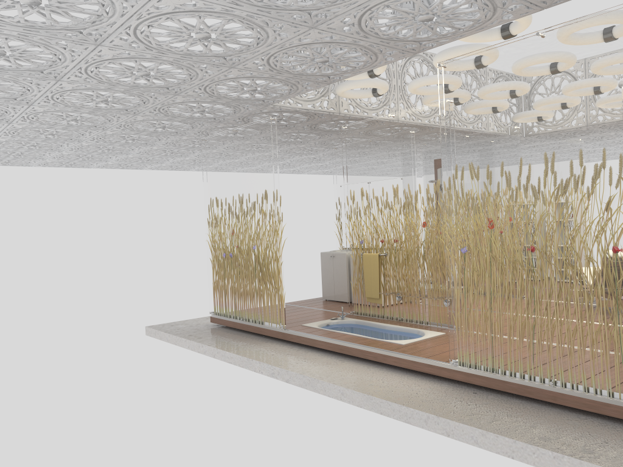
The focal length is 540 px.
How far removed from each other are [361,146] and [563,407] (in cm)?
415

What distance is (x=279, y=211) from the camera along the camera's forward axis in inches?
261

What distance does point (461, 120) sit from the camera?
4457 millimetres

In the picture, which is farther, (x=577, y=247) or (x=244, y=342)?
(x=244, y=342)

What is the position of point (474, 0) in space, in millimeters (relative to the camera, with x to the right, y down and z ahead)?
(1149, -1642, 3796)

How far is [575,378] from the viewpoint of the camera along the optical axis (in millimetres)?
3822

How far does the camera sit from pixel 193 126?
26.2 ft

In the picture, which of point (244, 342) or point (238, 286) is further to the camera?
point (238, 286)

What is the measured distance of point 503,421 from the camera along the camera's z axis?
379 cm

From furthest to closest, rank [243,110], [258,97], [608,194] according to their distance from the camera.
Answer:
[243,110]
[258,97]
[608,194]

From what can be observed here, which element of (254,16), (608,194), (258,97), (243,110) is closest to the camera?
(608,194)

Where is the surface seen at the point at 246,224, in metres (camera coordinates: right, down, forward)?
(-0.85, -0.12, 7.09)

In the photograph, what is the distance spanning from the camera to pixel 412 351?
522 cm

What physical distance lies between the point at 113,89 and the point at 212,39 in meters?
1.87

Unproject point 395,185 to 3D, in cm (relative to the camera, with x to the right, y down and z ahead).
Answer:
(105, -59, 670)

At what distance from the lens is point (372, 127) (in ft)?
22.8

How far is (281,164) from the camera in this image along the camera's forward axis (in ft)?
44.3

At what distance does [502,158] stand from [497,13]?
1.08m

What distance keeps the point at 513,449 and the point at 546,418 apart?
0.49 meters

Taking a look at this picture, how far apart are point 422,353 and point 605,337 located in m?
1.80

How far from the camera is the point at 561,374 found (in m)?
3.90

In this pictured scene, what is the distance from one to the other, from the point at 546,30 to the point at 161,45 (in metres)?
2.96

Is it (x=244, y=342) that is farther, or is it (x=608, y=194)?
(x=244, y=342)
